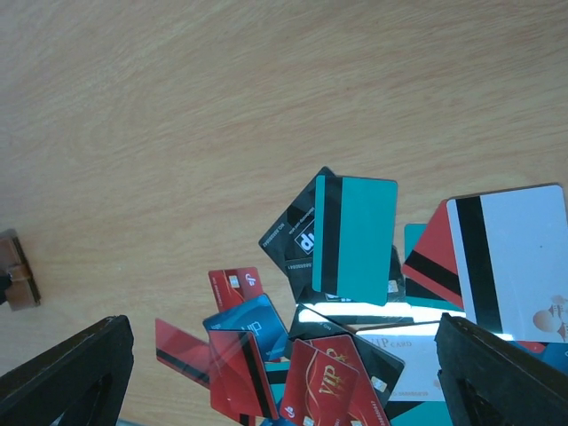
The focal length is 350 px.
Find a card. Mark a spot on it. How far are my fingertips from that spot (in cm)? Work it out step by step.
Where the fingertips would meet: at (283, 334), depth ≈ 9.5 cm
Card: at (356, 208), depth ≈ 22.9 cm
Forward = object depth - fingertip depth = 22.9 - 9.5 = 13.4 cm
Right of the fingertips ≈ 4.8 cm
Down from the fingertips ≈ -3.5 cm
Total distance = √(forward² + right² + down²) = √(13.4² + 4.8² + (-3.5)²) = 14.7 cm
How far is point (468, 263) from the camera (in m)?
0.202
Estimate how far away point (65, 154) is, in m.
0.379
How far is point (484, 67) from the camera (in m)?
0.179
